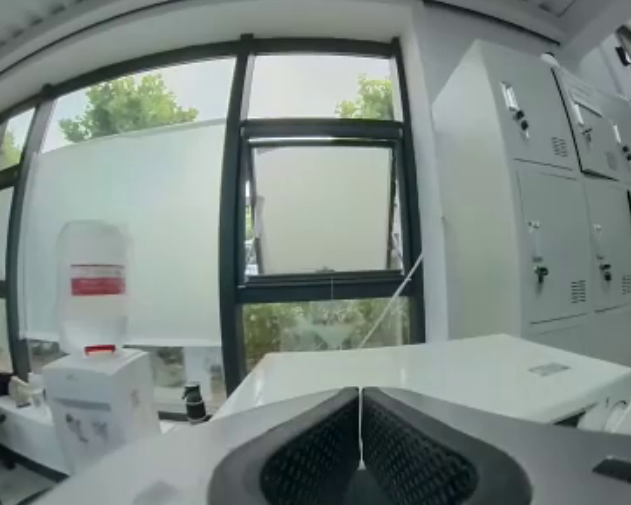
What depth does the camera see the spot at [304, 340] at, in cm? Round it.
~134 centimeters
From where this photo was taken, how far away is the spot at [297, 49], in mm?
~1402 millimeters
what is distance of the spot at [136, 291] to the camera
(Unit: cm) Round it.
~129 centimeters
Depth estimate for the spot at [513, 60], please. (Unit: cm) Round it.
~60 centimeters
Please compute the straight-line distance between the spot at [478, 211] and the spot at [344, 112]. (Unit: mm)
~1003 millimeters
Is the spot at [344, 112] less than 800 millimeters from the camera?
no
